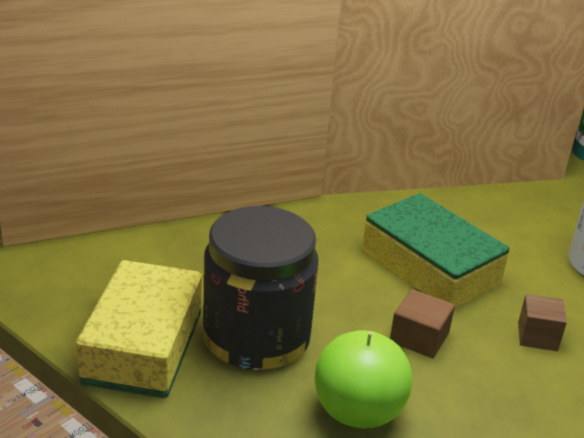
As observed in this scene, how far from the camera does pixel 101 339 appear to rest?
0.60 meters

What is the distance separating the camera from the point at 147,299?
0.64 meters

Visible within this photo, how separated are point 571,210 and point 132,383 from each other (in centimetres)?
47.3

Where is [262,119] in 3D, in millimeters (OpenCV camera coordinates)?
(-26, -88, 774)

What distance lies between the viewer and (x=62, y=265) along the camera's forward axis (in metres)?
0.73

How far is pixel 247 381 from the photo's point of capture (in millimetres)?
631

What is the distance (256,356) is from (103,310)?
11.3cm

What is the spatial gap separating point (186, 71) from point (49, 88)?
0.11 m

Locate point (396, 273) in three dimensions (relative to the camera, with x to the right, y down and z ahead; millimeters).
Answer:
(88, 46, 748)

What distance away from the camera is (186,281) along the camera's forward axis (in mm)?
658

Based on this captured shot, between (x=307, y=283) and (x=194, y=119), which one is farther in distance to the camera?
(x=194, y=119)

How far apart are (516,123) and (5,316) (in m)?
0.50

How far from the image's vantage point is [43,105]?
689mm

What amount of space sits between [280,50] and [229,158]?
4.19 inches

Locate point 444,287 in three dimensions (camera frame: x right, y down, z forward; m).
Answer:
(0.122, 0.055, 0.707)

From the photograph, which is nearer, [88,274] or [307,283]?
[307,283]

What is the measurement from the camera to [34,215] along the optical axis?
738 millimetres

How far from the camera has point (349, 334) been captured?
595 millimetres

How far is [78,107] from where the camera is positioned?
0.70m

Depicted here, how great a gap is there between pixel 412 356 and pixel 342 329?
0.191 feet
